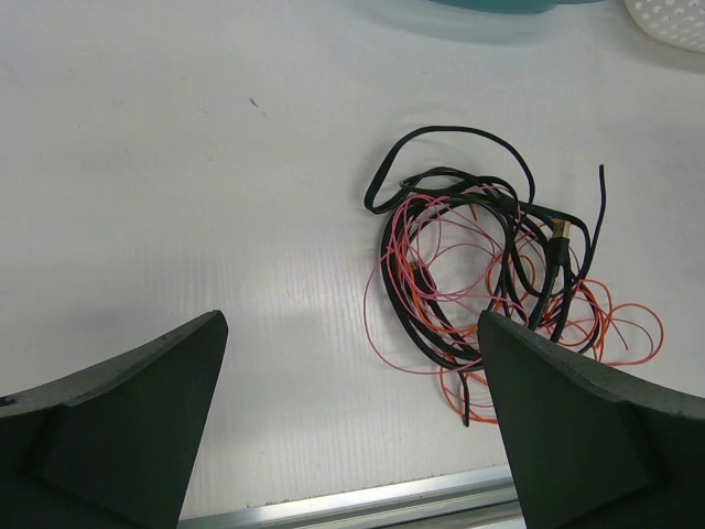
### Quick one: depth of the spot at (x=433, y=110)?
Approximately 336 mm.

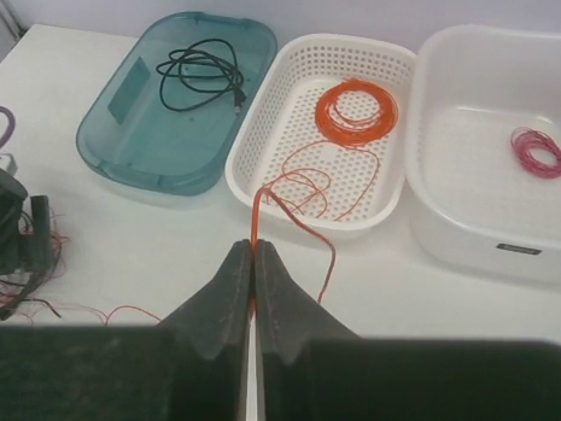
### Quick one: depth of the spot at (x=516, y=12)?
Approximately 687 mm.

